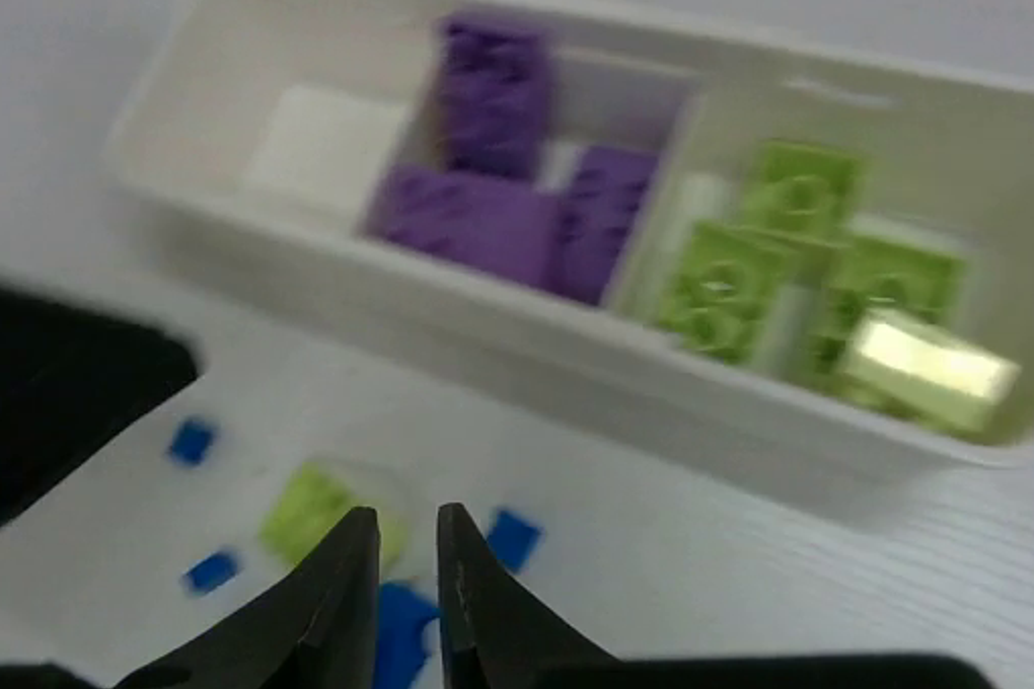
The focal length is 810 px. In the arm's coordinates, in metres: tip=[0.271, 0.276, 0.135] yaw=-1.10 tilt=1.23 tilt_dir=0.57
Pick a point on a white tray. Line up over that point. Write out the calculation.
White tray: pixel (266, 120)
Going straight down, the gripper lands at: (519, 595)
Error right in the picture: about -0.091 m
Error up in the picture: about 0.189 m
Picture right, in the arm's axes = (cos(yaw), sin(yaw)) = (cos(-1.10), sin(-1.10)) = (0.454, -0.891)
Picture up, in the arm's axes = (-sin(yaw), cos(yaw)) = (0.891, 0.454)
Move = error right * picture right + error up * picture up = -0.091 * (0.454, -0.891) + 0.189 * (0.891, 0.454) = (0.127, 0.167) m
New position = tip + move = (0.271, 0.276) + (0.127, 0.167) = (0.398, 0.443) m
Distance to move = sqrt(0.127^2 + 0.167^2) = 0.210 m
Lined up before the move (within 0.02 m)? 0.210 >= 0.02, so no
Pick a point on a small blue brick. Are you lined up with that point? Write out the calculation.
Small blue brick: pixel (515, 536)
Going straight down, the gripper lands at: (519, 595)
Error right in the picture: about 0.001 m
Error up in the picture: about 0.017 m
Picture right, in the arm's axes = (cos(yaw), sin(yaw)) = (cos(-1.10), sin(-1.10)) = (0.454, -0.891)
Picture up, in the arm's axes = (-sin(yaw), cos(yaw)) = (0.891, 0.454)
Move = error right * picture right + error up * picture up = 0.001 * (0.454, -0.891) + 0.017 * (0.891, 0.454) = (0.016, 0.007) m
New position = tip + move = (0.271, 0.276) + (0.016, 0.007) = (0.287, 0.283) m
Distance to move = sqrt(0.016^2 + 0.007^2) = 0.017 m
Lined up (within 0.02 m)? 0.017 < 0.02, so yes
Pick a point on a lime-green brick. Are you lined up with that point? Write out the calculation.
Lime-green brick: pixel (730, 272)
Going straight down, the gripper lands at: (519, 595)
Error right in the picture: about 0.073 m
Error up in the picture: about 0.088 m
Picture right, in the arm's axes = (cos(yaw), sin(yaw)) = (cos(-1.10), sin(-1.10)) = (0.454, -0.891)
Picture up, in the arm's axes = (-sin(yaw), cos(yaw)) = (0.891, 0.454)
Move = error right * picture right + error up * picture up = 0.073 * (0.454, -0.891) + 0.088 * (0.891, 0.454) = (0.112, -0.025) m
New position = tip + move = (0.271, 0.276) + (0.112, -0.025) = (0.383, 0.251) m
Distance to move = sqrt(0.112^2 + (-0.025)^2) = 0.115 m
Lined up (within 0.02 m)? 0.115 >= 0.02, so no
